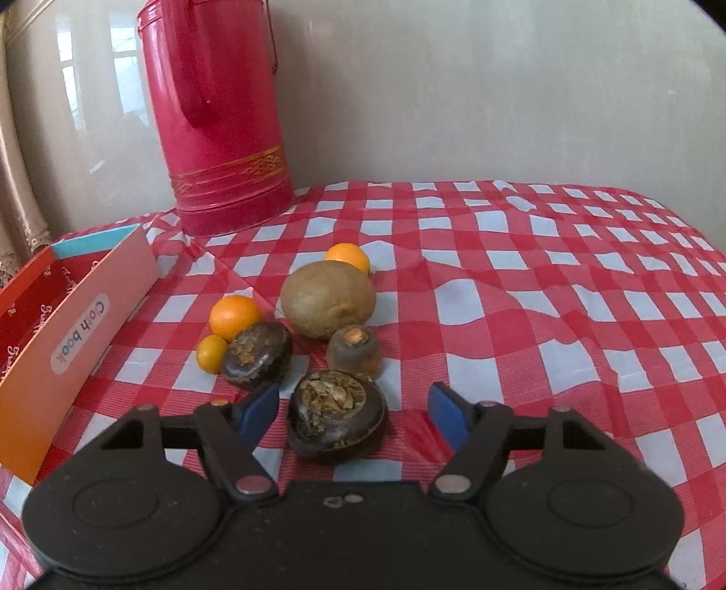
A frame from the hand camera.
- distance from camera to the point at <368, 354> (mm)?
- Approximately 173 millimeters.
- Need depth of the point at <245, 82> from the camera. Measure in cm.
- Approximately 28.3 centimeters.
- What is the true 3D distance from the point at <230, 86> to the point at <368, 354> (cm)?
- Approximately 30.0 centimeters.
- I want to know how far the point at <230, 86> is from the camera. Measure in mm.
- Approximately 273 millimeters.
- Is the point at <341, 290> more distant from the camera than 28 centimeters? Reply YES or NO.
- NO.
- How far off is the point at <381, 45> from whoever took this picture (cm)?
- Approximately 34.7 centimeters.
